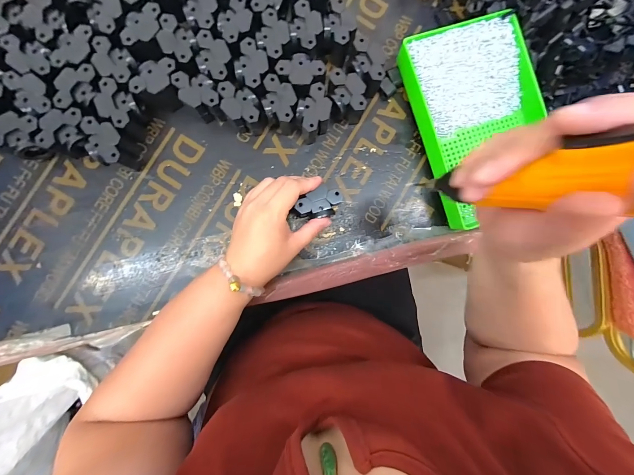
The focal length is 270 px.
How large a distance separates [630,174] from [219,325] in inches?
12.77

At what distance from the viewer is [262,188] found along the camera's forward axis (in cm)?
30.9

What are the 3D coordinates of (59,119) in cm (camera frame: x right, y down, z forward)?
(-28.4, -13.0, 30.1)

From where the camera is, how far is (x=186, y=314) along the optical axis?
0.992 ft

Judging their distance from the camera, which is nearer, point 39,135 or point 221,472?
point 221,472

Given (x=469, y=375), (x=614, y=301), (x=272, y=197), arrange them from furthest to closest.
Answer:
(x=614, y=301) > (x=469, y=375) > (x=272, y=197)

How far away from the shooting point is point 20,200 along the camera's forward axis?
0.335 m

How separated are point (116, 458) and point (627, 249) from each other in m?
1.066

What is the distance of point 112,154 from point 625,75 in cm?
68.9

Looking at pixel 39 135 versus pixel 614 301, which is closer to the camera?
pixel 39 135

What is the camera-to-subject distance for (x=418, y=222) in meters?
0.367

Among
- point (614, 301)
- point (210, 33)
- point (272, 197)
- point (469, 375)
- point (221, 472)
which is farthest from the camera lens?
point (614, 301)

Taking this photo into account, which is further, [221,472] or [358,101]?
[358,101]

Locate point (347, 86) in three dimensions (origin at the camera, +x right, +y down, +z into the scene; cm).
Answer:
(3.6, -17.9, 32.3)

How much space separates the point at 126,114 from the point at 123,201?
0.343ft

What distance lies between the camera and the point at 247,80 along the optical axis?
315 mm

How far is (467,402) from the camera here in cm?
23.2

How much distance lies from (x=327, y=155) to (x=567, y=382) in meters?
0.343

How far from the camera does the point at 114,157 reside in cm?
30.4

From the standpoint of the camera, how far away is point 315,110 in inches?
12.60

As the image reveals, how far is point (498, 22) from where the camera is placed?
34.1 cm

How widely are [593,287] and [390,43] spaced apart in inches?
33.96

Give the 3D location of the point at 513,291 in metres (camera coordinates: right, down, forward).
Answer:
(0.171, 0.047, 0.237)
